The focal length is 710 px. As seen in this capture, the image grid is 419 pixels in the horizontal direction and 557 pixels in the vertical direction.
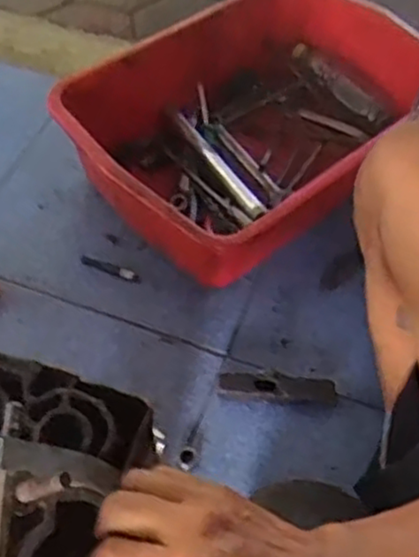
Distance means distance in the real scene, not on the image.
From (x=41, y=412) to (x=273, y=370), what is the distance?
0.37m

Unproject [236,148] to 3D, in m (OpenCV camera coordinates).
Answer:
(0.039, -0.188, 1.024)

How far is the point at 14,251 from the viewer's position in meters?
0.93

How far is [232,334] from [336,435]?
17.1cm

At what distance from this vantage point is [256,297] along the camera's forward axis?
919 millimetres

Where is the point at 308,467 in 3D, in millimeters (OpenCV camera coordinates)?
(109, 210, 796)

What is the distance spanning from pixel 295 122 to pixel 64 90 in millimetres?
368

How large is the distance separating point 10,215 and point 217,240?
33.9 cm

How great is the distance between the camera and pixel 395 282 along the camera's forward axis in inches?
21.26

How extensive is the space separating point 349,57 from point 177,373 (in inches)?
22.31

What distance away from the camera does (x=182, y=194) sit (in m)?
0.98

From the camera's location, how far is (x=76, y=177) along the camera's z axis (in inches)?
39.52

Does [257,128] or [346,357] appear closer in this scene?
[346,357]

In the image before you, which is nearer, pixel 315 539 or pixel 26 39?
pixel 315 539

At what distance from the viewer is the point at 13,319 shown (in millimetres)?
883

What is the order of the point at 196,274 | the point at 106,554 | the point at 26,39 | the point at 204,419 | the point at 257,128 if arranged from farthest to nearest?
the point at 26,39 → the point at 257,128 → the point at 196,274 → the point at 204,419 → the point at 106,554

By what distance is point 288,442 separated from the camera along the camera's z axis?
2.643 ft

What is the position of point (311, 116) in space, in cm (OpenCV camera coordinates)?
(15.5, -24.8, 108.6)

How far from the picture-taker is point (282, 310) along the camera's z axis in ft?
2.95

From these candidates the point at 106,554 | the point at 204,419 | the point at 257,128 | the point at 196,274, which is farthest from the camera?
the point at 257,128

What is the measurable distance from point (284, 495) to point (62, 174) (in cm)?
55.6

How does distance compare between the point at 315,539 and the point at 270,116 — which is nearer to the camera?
the point at 315,539

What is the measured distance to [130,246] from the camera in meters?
0.94
